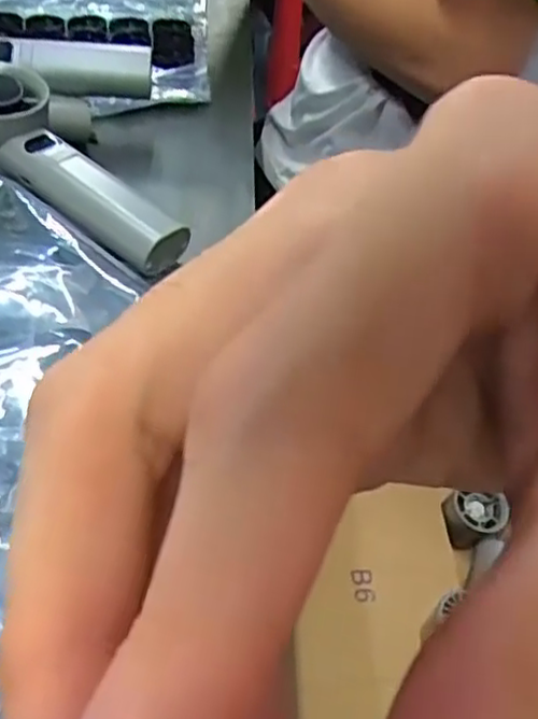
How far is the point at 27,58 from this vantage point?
461mm

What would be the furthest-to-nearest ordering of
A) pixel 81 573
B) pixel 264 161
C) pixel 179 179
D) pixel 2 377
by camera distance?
pixel 264 161 > pixel 179 179 > pixel 2 377 > pixel 81 573

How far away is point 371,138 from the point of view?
0.709 m

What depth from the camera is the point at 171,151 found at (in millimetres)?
466

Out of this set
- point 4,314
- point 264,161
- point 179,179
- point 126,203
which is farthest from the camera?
point 264,161

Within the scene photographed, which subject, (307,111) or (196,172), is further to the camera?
(307,111)

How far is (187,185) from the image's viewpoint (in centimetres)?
43.9

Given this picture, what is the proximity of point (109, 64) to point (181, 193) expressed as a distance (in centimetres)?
10.4

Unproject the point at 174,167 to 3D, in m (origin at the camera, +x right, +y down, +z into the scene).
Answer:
(-0.057, -0.117, 0.448)

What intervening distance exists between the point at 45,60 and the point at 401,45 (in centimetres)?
26.9

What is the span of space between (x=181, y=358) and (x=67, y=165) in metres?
0.319

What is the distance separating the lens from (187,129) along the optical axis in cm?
48.9

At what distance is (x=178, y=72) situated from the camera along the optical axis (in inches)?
19.88

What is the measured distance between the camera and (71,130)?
0.467 m

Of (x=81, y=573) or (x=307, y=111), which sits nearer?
(x=81, y=573)

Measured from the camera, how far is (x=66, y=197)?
37.0 cm

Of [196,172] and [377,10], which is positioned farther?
[377,10]

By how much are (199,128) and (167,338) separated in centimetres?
42.8

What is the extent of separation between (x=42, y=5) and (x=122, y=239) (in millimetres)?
368

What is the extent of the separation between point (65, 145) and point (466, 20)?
30.7 centimetres

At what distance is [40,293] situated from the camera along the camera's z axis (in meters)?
0.312

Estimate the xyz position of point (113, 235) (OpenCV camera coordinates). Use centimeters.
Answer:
(-7.6, -6.1, 35.9)

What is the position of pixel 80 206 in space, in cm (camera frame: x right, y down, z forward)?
(-9.4, -7.7, 36.7)
